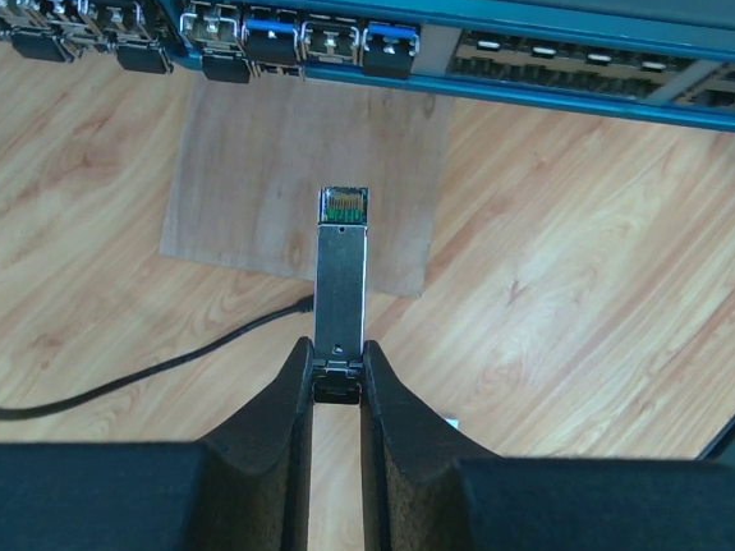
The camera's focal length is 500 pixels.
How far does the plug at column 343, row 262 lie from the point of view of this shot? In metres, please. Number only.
0.132
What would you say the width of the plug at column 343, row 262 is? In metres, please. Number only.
0.013
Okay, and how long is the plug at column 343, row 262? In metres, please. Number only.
0.058
